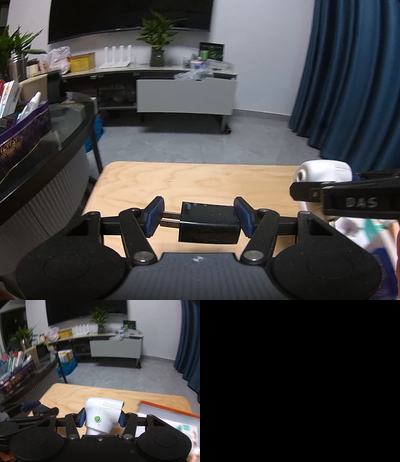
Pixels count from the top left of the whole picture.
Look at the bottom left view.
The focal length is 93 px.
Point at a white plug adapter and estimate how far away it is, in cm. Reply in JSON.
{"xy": [105, 412], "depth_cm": 11.0}
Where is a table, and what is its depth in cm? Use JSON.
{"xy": [75, 394], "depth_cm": 31.9}
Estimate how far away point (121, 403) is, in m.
0.113
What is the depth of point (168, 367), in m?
1.166
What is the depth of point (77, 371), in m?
1.227
